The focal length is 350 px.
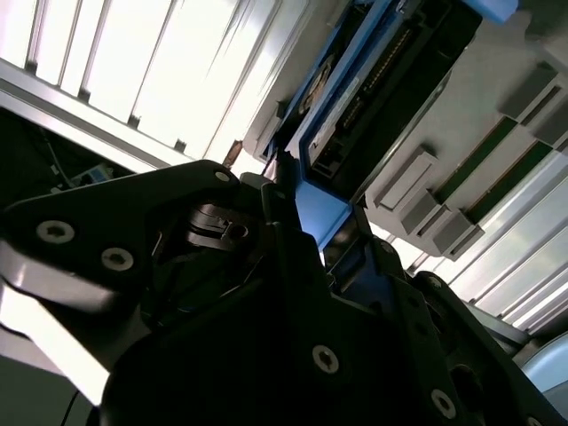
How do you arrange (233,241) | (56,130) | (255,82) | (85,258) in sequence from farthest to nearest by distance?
(56,130) > (255,82) > (233,241) > (85,258)

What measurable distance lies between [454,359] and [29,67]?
319 mm

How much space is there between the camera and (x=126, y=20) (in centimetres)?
23.9

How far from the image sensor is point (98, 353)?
0.06 meters

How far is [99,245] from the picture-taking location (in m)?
0.07

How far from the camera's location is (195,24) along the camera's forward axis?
23.9 centimetres

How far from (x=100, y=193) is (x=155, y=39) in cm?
20.7

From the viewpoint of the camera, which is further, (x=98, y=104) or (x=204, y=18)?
(x=98, y=104)

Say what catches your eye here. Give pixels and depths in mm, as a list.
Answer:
- disk (382, 80): 117 mm

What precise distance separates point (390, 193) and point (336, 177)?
0.547ft

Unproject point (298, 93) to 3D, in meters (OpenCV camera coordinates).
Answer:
(0.011, -0.081, 0.241)

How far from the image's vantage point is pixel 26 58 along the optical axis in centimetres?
25.2

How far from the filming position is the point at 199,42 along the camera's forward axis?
0.24 metres

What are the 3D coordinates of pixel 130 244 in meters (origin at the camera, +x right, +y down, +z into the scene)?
(-0.031, 0.007, 0.070)

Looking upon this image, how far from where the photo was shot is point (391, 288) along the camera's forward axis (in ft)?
0.30

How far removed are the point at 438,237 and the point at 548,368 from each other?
19.2 centimetres

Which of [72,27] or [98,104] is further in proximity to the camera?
[98,104]

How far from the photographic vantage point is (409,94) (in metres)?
0.11
